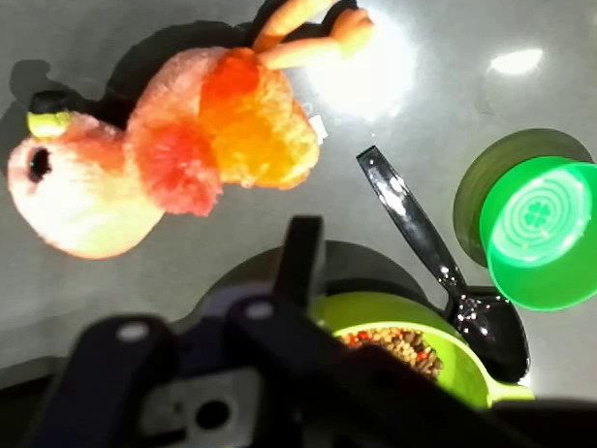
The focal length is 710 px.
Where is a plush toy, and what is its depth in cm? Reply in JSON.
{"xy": [220, 133], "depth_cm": 39.2}
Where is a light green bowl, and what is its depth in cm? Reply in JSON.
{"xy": [350, 312], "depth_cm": 47.3}
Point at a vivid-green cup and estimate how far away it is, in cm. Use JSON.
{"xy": [556, 222], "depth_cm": 56.5}
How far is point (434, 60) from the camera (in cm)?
48.5
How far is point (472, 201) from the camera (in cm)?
53.6
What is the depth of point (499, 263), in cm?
55.6
